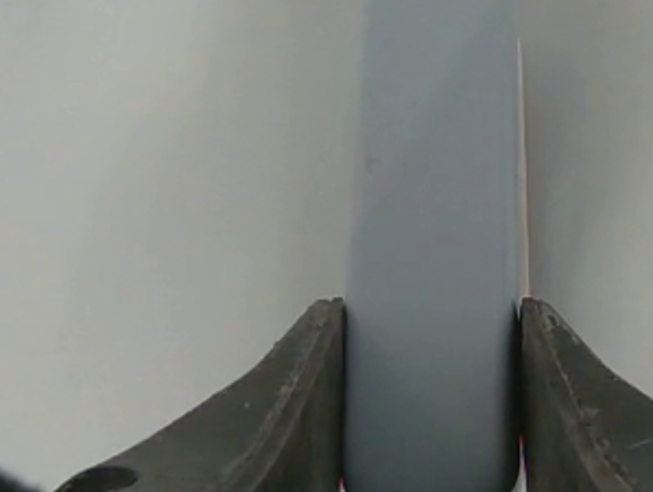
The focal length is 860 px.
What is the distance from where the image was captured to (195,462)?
8.1 cm

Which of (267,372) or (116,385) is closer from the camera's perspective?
(267,372)

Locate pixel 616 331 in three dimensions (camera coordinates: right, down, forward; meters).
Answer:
(0.063, 0.018, 0.180)

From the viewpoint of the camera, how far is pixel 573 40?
0.615 ft

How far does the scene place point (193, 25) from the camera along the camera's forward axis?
217 millimetres

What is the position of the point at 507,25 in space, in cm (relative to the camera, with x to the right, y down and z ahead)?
(3.3, -4.1, 15.3)

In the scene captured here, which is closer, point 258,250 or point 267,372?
point 267,372

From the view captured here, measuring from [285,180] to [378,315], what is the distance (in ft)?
0.241

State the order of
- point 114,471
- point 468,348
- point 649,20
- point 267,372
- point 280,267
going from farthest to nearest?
point 280,267, point 649,20, point 468,348, point 267,372, point 114,471

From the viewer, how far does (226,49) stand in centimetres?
21.4

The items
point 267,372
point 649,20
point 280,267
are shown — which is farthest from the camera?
point 280,267

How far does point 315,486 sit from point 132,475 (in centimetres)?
3.1

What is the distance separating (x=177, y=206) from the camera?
21.5 cm

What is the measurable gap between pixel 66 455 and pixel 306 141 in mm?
98

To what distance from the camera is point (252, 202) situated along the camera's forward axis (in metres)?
0.209

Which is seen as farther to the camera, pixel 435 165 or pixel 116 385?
pixel 116 385

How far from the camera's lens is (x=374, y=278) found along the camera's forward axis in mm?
143

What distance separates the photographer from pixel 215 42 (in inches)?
8.47

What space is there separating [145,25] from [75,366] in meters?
0.088

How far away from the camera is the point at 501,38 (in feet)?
0.500

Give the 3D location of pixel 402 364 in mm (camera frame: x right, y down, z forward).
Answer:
(12, 19, 139)

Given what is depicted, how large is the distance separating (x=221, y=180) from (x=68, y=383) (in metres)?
0.064

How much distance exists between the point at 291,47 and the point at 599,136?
78mm
